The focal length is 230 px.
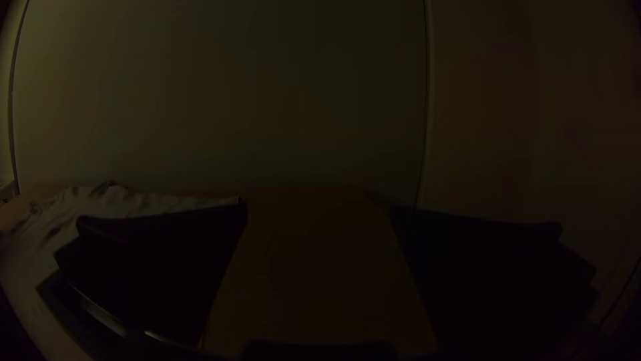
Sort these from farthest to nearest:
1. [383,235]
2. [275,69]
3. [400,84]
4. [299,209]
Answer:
[400,84]
[275,69]
[299,209]
[383,235]

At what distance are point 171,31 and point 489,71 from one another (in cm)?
86.2

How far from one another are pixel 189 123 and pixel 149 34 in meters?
0.283

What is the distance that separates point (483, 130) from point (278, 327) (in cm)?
64.8

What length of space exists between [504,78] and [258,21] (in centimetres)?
66.5

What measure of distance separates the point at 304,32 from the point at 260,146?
31.6 cm

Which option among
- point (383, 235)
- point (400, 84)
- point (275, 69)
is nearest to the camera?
point (383, 235)

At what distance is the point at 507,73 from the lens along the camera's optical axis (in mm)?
429

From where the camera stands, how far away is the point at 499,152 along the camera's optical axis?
18.47 inches

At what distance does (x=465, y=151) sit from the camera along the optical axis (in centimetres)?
57.6

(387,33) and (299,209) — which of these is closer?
(299,209)

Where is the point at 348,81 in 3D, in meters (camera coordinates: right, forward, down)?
(0.079, 0.589, -0.188)

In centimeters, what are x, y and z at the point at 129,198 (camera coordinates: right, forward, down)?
(-46.4, 41.2, 11.3)

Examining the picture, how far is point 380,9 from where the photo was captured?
1.851 feet

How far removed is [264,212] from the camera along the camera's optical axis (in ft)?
1.405

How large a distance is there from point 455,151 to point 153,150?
85.3cm

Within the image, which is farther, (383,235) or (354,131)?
(354,131)

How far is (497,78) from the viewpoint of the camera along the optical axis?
0.463 m

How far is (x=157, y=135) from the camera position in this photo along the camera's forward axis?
489 millimetres

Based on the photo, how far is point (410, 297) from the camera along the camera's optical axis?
21.2 centimetres

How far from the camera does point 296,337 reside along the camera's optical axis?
0.165 metres

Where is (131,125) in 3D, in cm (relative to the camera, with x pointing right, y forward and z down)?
(-50.3, 46.1, -7.3)
